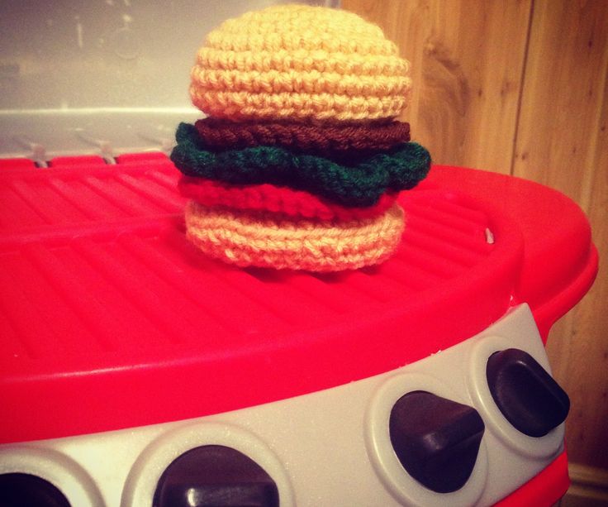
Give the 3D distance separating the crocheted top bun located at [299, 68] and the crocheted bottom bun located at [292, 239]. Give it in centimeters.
5.9
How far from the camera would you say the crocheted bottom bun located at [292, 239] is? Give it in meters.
0.328
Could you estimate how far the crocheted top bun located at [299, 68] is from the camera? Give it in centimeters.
31.0
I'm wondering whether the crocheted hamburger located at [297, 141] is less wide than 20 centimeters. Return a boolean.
True
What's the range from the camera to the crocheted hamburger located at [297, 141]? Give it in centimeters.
31.5
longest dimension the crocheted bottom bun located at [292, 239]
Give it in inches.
3.0
